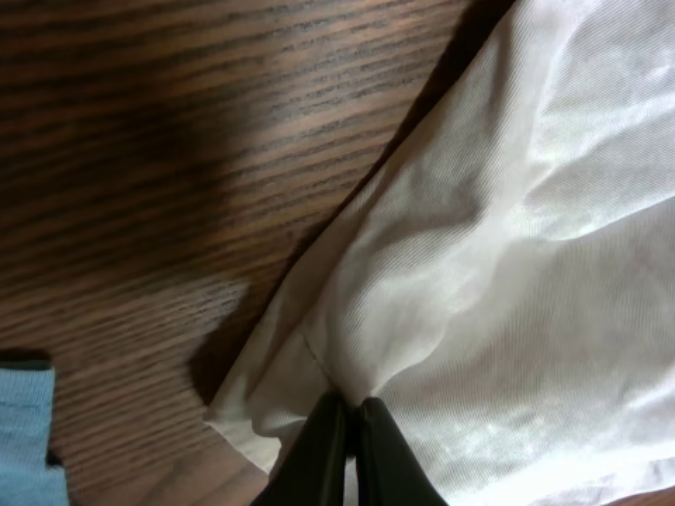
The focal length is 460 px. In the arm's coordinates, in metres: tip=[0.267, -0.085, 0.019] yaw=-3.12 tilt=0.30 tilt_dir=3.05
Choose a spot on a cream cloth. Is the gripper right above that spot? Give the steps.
Cream cloth: at (544, 290)
Where the gripper would land: (333, 374)
Error right in the image ≈ 0.066 m
Error up in the image ≈ 0.004 m
Image right, in the arm's axes = (cos(yaw), sin(yaw)) = (cos(-3.12), sin(-3.12)) = (-1.000, -0.022)
Image up, in the arm's axes = (-sin(yaw), cos(yaw)) = (0.022, -1.000)
Move = error right * image right + error up * image up = 0.066 * (-1.000, -0.022) + 0.004 * (0.022, -1.000) = (-0.066, -0.005) m
Target = tip + move = (0.267, -0.085) + (-0.066, -0.005) = (0.201, -0.090) m
Length of the move = sqrt((-0.066)^2 + (-0.005)^2) = 0.066 m
Lined up (within 0.02 m)? 0.066 >= 0.02, so no
